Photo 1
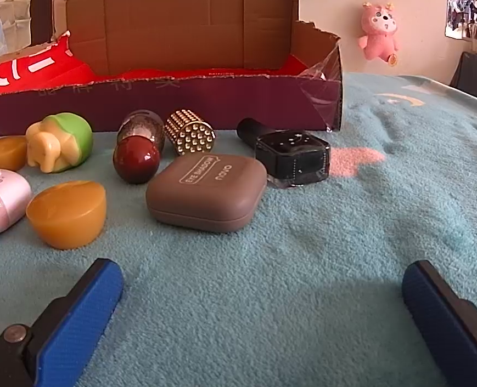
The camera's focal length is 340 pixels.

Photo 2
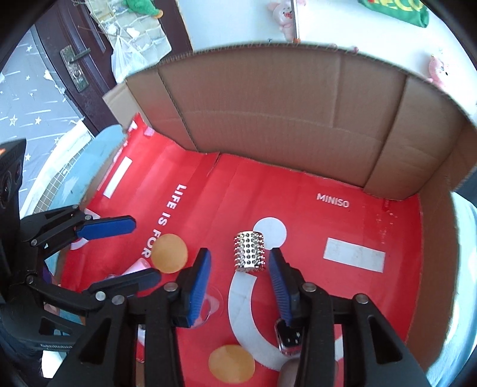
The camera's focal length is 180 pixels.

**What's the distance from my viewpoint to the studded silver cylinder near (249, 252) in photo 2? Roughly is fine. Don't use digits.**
fourteen centimetres

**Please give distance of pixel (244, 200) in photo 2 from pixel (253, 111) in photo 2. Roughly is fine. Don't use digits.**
nine centimetres

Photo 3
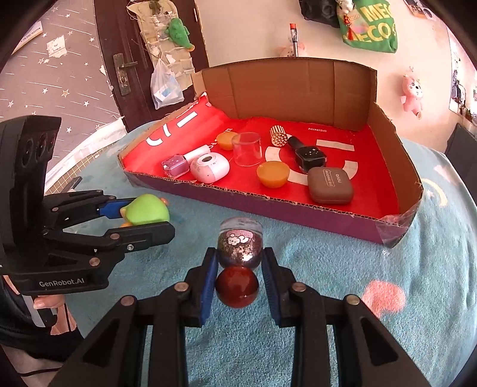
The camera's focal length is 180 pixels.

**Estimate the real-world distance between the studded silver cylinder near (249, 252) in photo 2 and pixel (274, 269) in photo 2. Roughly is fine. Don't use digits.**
four centimetres

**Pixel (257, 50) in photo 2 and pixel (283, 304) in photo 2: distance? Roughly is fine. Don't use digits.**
sixteen centimetres

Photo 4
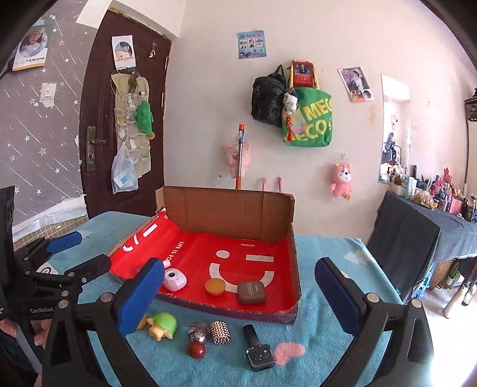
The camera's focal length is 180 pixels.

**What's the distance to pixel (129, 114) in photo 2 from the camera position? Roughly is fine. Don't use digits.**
eighteen centimetres

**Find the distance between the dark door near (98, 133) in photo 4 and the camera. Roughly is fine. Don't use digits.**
seventy-six centimetres

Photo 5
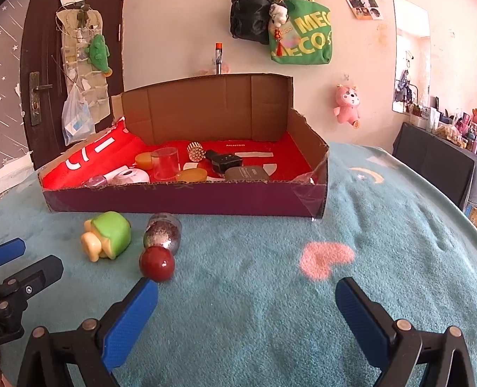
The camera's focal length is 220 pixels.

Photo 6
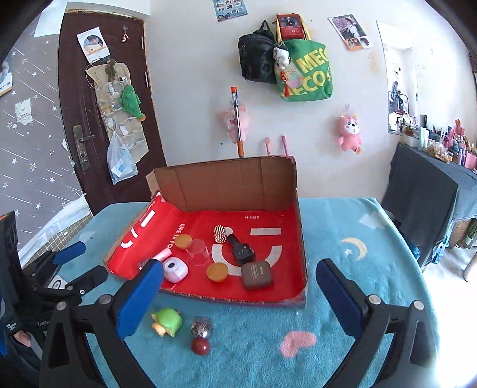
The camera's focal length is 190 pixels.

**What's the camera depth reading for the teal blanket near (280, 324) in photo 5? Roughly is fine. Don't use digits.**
eleven centimetres

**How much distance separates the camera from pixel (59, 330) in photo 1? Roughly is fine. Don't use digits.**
seven centimetres

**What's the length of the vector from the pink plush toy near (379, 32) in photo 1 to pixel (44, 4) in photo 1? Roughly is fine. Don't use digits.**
one hundred forty-two centimetres

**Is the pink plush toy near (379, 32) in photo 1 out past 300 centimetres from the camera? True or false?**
false

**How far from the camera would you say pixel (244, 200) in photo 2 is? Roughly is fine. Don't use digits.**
nineteen centimetres

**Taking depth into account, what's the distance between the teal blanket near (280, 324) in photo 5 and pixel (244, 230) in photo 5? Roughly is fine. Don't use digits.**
nine centimetres

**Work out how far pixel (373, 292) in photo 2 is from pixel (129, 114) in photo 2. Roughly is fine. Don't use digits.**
thirty-four centimetres

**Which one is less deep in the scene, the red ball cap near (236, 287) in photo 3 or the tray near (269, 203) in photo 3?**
the red ball cap

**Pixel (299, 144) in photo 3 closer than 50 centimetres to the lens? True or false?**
true

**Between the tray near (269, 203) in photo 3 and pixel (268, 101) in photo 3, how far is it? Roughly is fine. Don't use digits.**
twenty-eight centimetres

